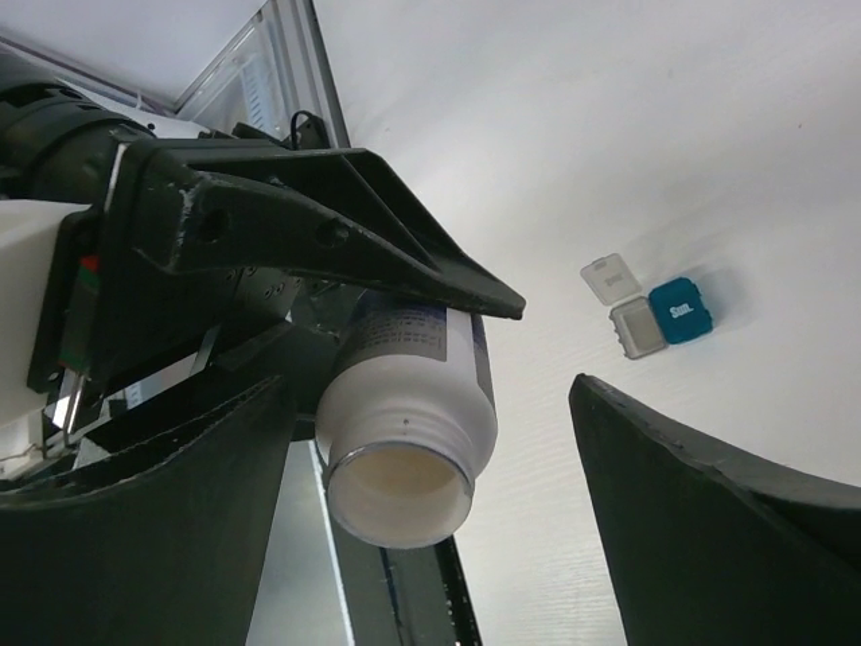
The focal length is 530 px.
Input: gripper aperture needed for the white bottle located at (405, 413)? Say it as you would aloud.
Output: Forty-seven millimetres.
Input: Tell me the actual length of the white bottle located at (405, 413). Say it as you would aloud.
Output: Sixty-nine millimetres.
